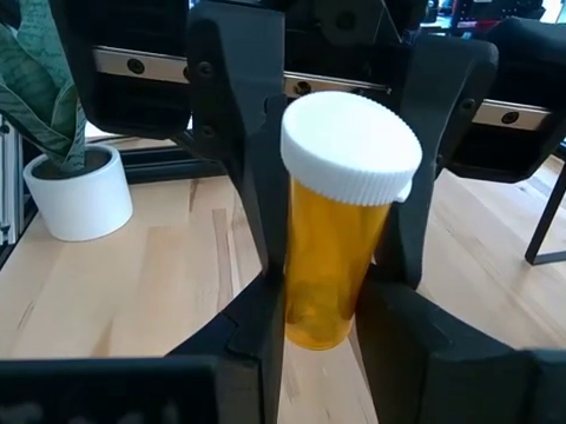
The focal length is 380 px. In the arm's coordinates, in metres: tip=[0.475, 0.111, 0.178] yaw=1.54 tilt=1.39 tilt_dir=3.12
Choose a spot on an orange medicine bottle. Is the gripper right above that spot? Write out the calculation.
Orange medicine bottle: pixel (349, 145)
Spot straight below the gripper: (322, 277)
Error right in the picture ≈ 0.002 m
Error up in the picture ≈ -0.015 m (as if seen from straight overhead; perspective puts the point's pixel above the landing spot)
Picture right, in the arm's axes = (cos(yaw), sin(yaw)) = (cos(1.54), sin(1.54)) = (0.031, 1.000)
Picture up, in the arm's axes = (-sin(yaw), cos(yaw)) = (-1.000, 0.031)
Move = error right × picture right + error up × picture up = 0.002 × (0.031, 1.000) + (-0.015) × (-1.000, 0.031) = (0.015, 0.002) m
Goal = tip + move = (0.475, 0.111) + (0.015, 0.002) = (0.490, 0.113) m
Distance to move = √(0.015² + 0.002²) = 0.015 m
Lined up (within 0.02 m)? 0.015 < 0.02, so yes
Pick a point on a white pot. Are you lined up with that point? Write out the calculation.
White pot: pixel (84, 204)
Spot straight below the gripper: (322, 277)
Error right in the picture ≈ -0.228 m
Error up in the picture ≈ 0.263 m
Picture right, in the arm's axes = (cos(yaw), sin(yaw)) = (cos(1.54), sin(1.54)) = (0.031, 1.000)
Picture up, in the arm's axes = (-sin(yaw), cos(yaw)) = (-1.000, 0.031)
Move = error right × picture right + error up × picture up = -0.228 × (0.031, 1.000) + 0.263 × (-1.000, 0.031) = (-0.270, -0.220) m
Goal = tip + move = (0.475, 0.111) + (-0.270, -0.220) = (0.205, -0.109) m
Distance to move = √((-0.270)² + (-0.220)²) = 0.348 m
Lined up (within 0.02 m)? 0.348 ≥ 0.02, so no
